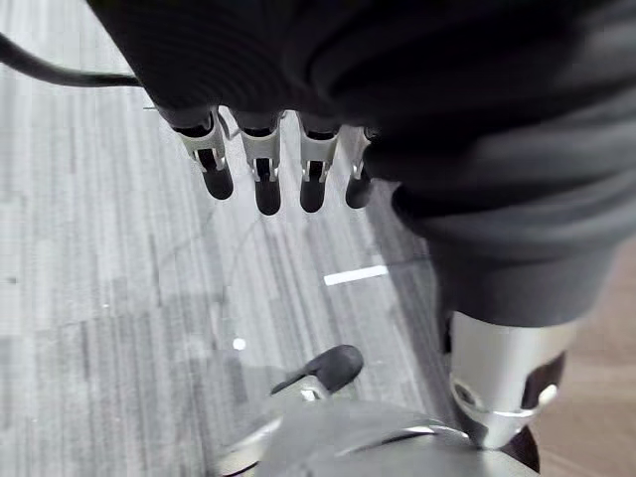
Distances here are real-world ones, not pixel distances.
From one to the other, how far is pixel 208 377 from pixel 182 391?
0.04m

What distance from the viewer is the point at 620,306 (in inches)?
13.05

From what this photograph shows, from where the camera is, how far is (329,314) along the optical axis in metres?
0.59

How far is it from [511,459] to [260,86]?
171mm

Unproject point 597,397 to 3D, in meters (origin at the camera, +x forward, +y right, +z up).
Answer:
(0.371, 0.337, -0.184)

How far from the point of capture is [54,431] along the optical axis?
0.48 metres

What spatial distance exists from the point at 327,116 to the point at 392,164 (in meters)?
0.04

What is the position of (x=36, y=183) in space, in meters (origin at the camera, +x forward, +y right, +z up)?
(0.599, -0.577, 0.130)

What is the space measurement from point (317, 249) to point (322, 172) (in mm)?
462

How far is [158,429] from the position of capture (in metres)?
0.49

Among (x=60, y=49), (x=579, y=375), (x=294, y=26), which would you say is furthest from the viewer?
(x=60, y=49)

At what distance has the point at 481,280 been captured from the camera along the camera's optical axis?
0.06m

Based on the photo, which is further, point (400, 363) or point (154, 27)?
point (400, 363)

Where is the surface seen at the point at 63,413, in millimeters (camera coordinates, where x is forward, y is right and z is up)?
(486, -425, -268)

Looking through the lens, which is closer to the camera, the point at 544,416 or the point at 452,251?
the point at 452,251

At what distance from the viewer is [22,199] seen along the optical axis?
586mm

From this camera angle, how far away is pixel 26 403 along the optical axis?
483mm

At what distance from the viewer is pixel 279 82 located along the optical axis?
72mm

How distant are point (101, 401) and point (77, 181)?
1.399ft

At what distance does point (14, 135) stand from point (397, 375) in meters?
0.92

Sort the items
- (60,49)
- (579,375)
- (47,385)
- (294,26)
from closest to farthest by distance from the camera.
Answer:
(294,26), (579,375), (47,385), (60,49)

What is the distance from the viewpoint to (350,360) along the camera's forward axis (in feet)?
1.85

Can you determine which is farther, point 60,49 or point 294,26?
point 60,49
